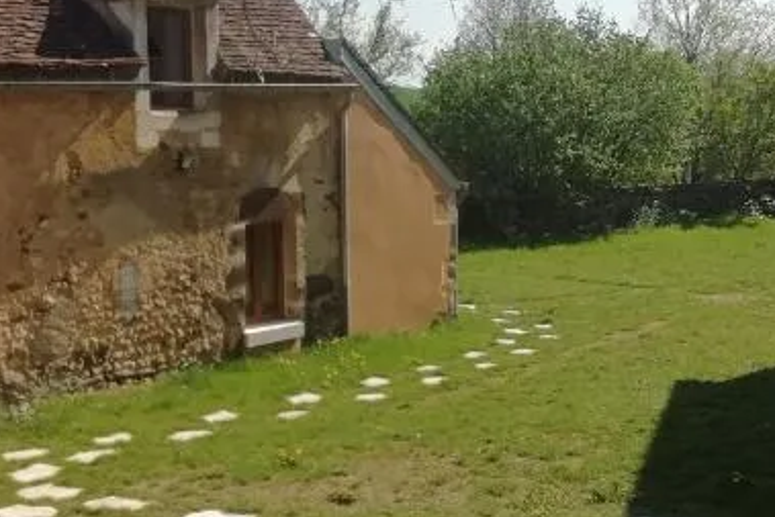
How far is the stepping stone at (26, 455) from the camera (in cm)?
1022.7
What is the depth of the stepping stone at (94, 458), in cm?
1009.4
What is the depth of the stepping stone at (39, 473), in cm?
963.3
